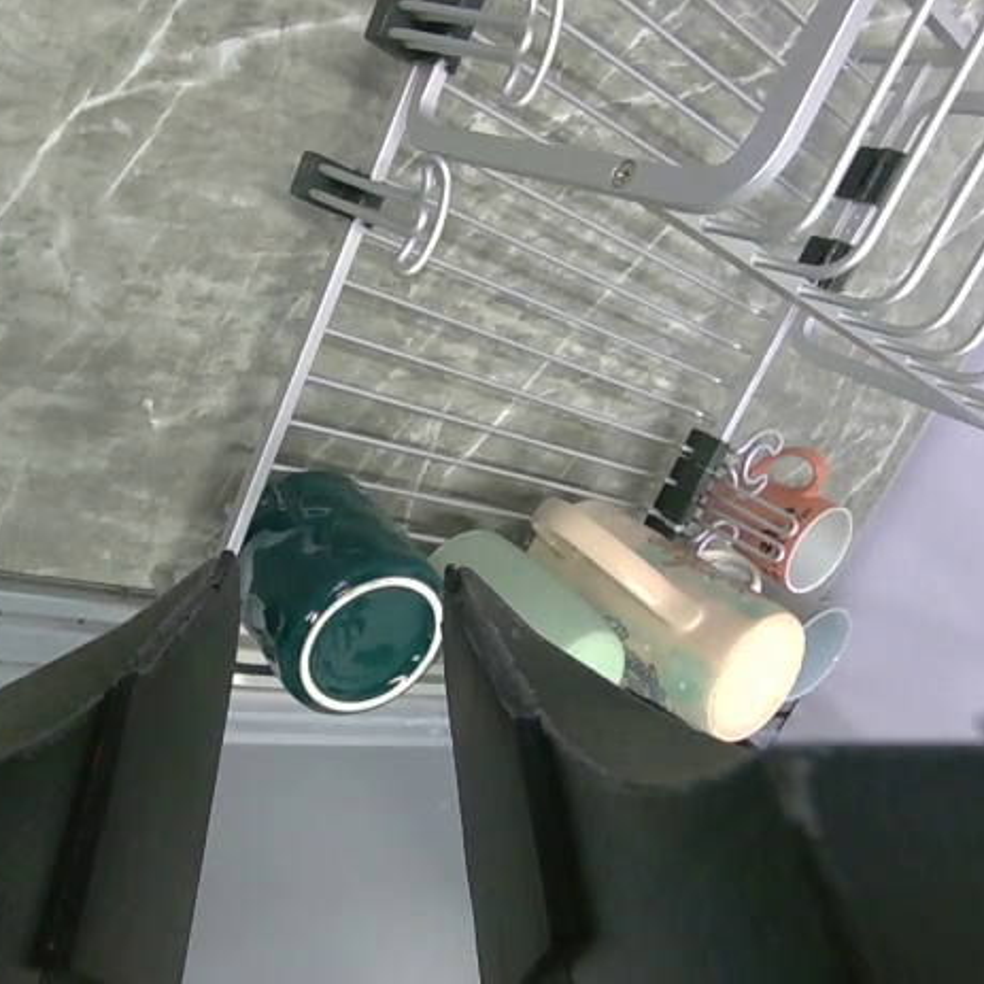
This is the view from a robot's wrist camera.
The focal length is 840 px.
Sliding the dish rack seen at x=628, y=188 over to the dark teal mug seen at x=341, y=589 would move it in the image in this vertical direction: down.
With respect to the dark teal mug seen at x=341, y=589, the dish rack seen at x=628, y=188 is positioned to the right in the frame.
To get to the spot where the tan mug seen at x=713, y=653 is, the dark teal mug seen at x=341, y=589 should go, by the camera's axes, 179 mm to the right, 40 mm down and 64 mm forward.
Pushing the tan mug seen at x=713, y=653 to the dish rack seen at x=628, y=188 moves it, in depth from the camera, closer
